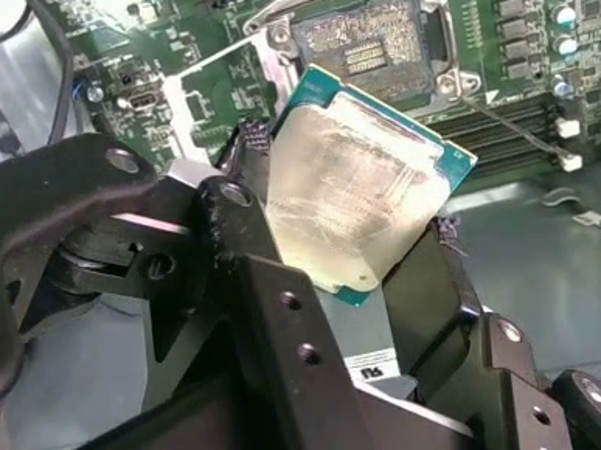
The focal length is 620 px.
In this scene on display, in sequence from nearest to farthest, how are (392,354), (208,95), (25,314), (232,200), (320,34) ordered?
(25,314)
(232,200)
(392,354)
(320,34)
(208,95)

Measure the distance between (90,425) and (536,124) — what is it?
0.852ft

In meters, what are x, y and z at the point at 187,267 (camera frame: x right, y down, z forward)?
(-0.020, 0.008, 0.108)

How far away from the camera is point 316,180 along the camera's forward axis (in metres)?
0.142

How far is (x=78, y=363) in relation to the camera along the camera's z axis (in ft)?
1.058

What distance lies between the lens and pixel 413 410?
0.294 feet

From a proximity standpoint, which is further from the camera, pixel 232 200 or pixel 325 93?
pixel 325 93

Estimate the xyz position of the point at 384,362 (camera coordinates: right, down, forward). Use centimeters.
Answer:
(3.6, 5.9, 26.2)

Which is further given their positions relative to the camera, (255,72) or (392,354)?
(255,72)

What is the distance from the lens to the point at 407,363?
0.433ft

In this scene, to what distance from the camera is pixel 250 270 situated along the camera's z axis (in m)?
0.089

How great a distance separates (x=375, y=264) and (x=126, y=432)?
98mm

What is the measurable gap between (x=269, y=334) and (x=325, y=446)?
0.017 metres

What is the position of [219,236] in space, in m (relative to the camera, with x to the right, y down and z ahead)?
(-0.013, 0.002, 0.099)

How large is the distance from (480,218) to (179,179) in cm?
24.1

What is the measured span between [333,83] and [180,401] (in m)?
0.083

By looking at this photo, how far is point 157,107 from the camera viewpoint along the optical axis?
1.036ft

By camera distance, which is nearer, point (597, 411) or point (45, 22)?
point (597, 411)

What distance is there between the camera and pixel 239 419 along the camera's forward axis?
0.072 m

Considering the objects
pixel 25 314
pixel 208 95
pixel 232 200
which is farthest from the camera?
pixel 208 95

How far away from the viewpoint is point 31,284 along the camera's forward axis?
88 millimetres

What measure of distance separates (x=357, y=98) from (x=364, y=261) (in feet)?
0.135

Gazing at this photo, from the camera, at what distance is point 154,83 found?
308mm
